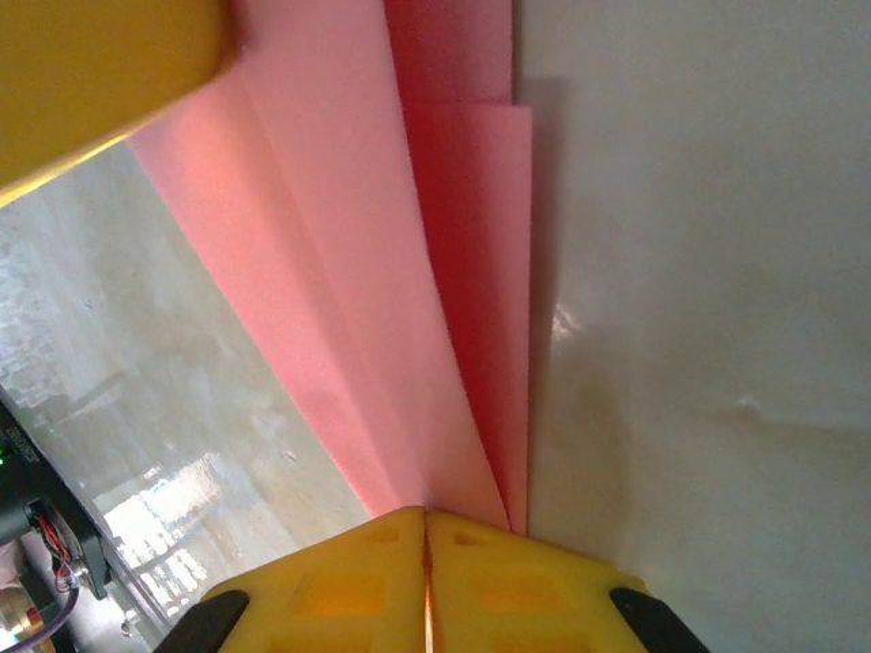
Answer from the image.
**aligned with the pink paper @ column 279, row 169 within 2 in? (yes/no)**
No.

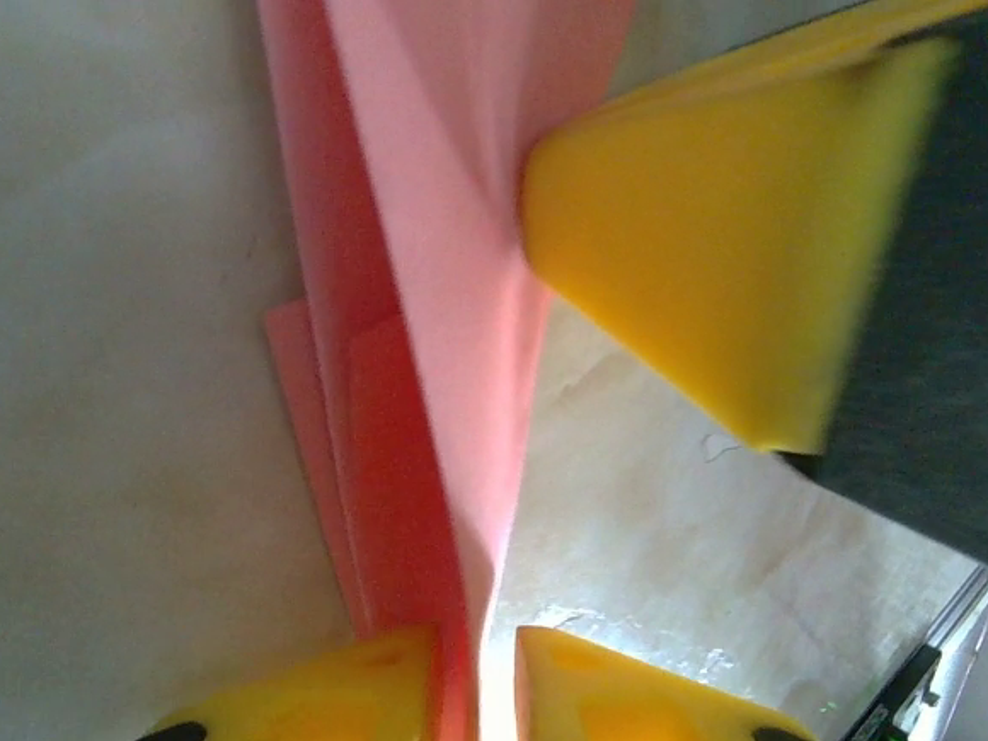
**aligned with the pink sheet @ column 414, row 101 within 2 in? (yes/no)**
No.

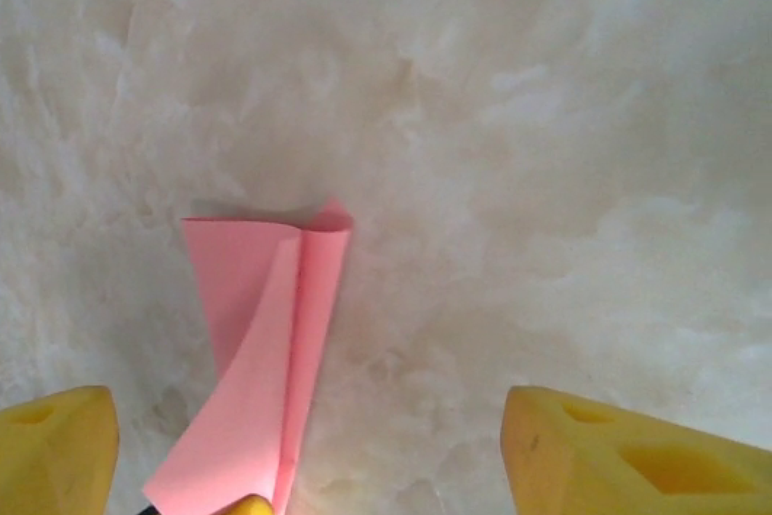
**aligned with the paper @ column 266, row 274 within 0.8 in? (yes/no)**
No.

